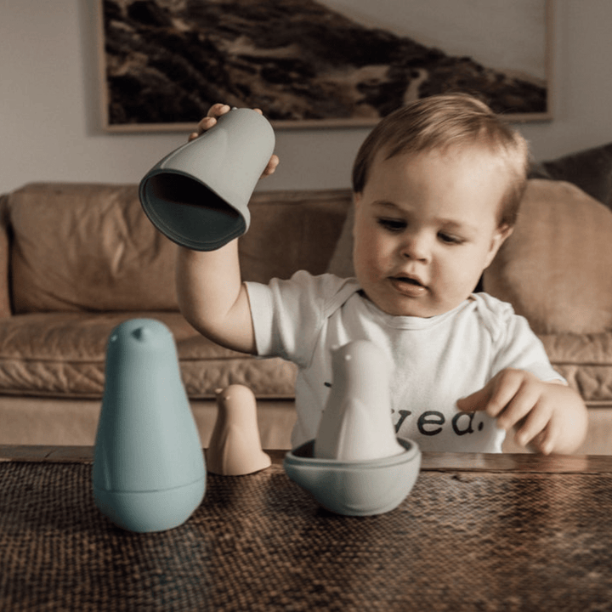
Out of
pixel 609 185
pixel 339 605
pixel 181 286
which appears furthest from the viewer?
pixel 609 185

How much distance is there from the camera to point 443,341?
0.86 metres

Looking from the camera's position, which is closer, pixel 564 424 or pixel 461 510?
pixel 461 510

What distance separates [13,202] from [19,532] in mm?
2409

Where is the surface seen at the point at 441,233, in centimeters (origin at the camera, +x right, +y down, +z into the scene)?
(15, -8, 77)

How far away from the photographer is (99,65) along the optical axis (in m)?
3.25

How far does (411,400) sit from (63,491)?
0.43 meters

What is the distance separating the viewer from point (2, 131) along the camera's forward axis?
3.39m

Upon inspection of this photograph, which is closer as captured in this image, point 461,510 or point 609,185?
point 461,510

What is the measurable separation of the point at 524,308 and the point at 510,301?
0.14 ft

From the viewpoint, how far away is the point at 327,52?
10.2 ft

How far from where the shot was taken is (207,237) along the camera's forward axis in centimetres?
57

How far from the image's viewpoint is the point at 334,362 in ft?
1.58

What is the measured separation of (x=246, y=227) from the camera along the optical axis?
1.71 feet

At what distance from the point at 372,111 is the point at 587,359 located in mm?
1790

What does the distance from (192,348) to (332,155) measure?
160 centimetres

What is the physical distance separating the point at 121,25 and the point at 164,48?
0.74ft

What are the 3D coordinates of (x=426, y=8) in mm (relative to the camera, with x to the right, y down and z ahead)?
(520, -1285, 3041)

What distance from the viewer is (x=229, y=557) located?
0.43 m

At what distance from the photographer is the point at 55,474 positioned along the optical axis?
59 cm

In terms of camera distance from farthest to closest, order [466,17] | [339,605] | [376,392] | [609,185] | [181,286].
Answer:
[466,17], [609,185], [181,286], [376,392], [339,605]

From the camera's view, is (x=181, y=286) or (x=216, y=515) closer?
(x=216, y=515)

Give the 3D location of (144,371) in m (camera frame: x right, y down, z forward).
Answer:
(-0.10, 0.04, 0.45)
